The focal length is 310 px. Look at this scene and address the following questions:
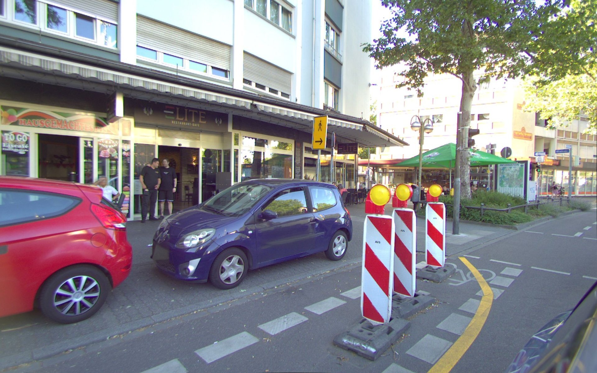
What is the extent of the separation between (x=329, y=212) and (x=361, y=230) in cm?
354

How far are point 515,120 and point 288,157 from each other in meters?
26.3

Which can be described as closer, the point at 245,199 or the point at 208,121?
the point at 245,199

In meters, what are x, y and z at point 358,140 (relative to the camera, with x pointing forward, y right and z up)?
(16.99, 3.49, 2.23)

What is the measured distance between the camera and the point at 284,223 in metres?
4.87

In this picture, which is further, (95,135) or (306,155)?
(306,155)

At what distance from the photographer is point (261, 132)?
11.9m

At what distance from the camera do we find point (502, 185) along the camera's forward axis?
51.6ft

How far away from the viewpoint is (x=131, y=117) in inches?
343

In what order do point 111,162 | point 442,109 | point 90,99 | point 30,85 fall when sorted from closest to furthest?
1. point 30,85
2. point 90,99
3. point 111,162
4. point 442,109

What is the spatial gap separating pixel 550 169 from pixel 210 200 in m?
39.3

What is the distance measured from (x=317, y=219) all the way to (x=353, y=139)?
13.2 m

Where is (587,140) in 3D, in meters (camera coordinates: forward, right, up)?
(35.39, 33.61, 4.75)

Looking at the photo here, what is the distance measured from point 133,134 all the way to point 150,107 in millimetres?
890

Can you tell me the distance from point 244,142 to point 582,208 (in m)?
17.2

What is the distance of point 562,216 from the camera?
1261 cm

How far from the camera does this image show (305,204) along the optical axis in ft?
18.0

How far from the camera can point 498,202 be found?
11.4 meters

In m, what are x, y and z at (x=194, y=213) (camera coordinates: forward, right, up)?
(4.67, -1.52, -0.44)

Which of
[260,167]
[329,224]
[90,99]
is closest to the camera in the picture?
[329,224]

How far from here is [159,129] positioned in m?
9.88

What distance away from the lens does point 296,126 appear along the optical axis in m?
13.4
